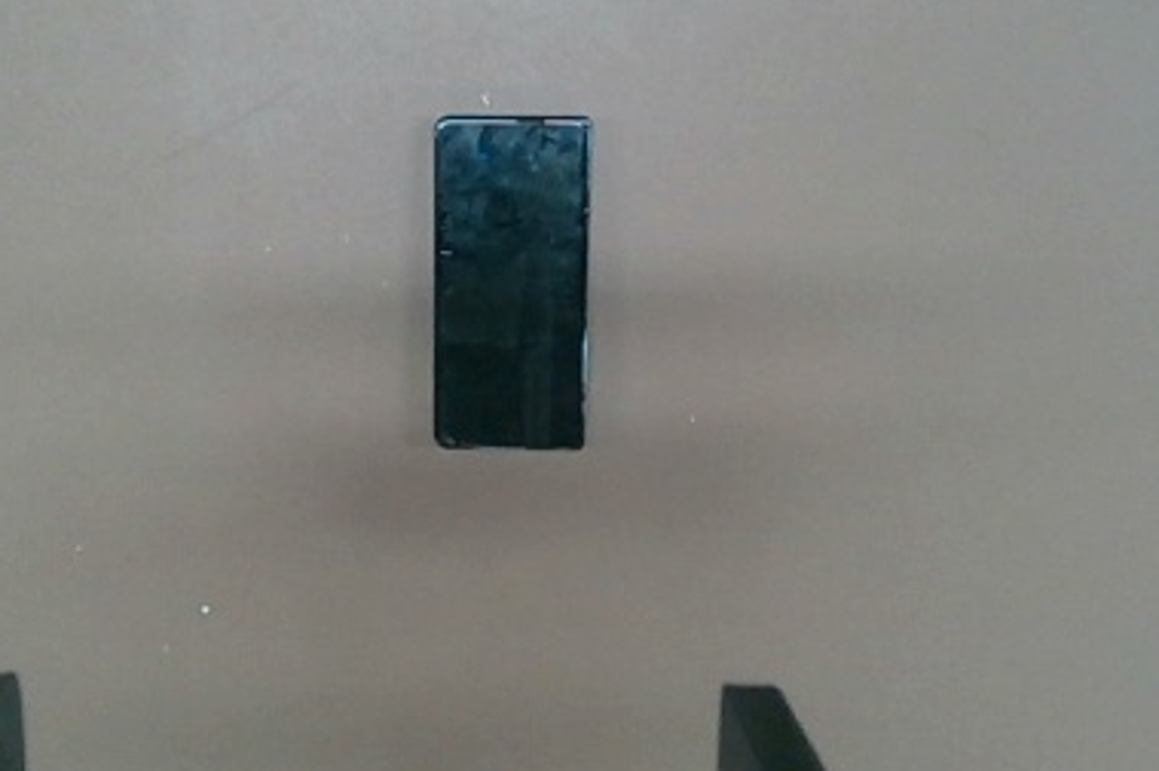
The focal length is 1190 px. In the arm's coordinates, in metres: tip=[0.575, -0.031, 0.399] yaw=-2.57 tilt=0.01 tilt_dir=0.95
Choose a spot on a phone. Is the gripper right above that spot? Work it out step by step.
Phone: at (509, 175)
Spot straight below the gripper: (441, 304)
Gap right in the picture ≈ 0.033 m
Gap up in the picture ≈ 0.060 m
Picture right, in the arm's axes = (cos(yaw), sin(yaw)) = (cos(-2.57), sin(-2.57)) = (-0.841, -0.541)
Picture up, in the arm's axes = (-sin(yaw), cos(yaw)) = (0.541, -0.841)
Move = gap right × picture right + gap up × picture up = 0.033 × (-0.841, -0.541) + 0.060 × (0.541, -0.841) = (0.005, -0.068) m
Goal = tip + move = (0.575, -0.031) + (0.005, -0.068) = (0.580, -0.099) m
Distance to move = √(0.005² + (-0.068)²) = 0.068 m
Lined up (within 0.02 m)? 0.068 ≥ 0.02, so no
